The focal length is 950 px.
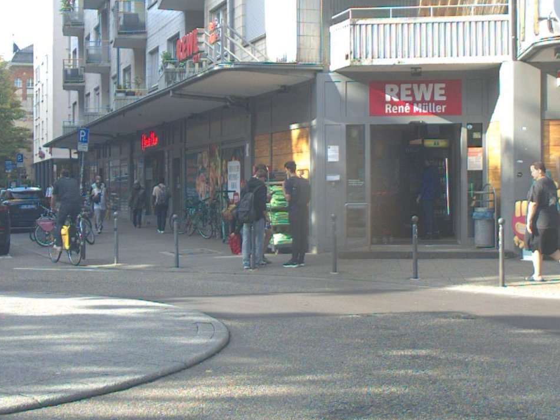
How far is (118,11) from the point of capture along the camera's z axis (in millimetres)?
37823

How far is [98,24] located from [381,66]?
28.4m

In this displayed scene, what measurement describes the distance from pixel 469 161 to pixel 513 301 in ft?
23.5

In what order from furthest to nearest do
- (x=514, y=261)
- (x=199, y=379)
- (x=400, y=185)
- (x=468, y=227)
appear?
(x=400, y=185), (x=468, y=227), (x=514, y=261), (x=199, y=379)

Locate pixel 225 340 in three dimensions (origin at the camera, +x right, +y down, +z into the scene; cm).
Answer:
(-49, 112, 861)

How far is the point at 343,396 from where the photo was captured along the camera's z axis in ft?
21.9

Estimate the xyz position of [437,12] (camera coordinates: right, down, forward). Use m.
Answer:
(2.99, -3.59, 18.15)

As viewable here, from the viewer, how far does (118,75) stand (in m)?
39.2

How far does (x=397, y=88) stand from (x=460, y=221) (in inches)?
128

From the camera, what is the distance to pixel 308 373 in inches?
290

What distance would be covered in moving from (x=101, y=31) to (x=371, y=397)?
38.0m

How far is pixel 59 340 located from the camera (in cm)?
827

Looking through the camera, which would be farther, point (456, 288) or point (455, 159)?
point (455, 159)

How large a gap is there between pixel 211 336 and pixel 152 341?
60cm

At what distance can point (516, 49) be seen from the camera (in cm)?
1785

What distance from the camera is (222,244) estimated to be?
22818 mm

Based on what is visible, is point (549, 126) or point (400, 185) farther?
point (400, 185)

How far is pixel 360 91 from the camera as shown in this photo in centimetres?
1897

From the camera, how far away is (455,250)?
17.8 meters

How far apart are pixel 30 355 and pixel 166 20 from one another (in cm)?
2359

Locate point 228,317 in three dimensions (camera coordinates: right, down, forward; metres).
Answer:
(-0.58, 1.13, 10.54)

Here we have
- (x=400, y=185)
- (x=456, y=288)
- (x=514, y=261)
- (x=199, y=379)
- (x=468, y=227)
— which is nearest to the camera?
(x=199, y=379)

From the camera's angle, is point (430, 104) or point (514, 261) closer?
point (514, 261)
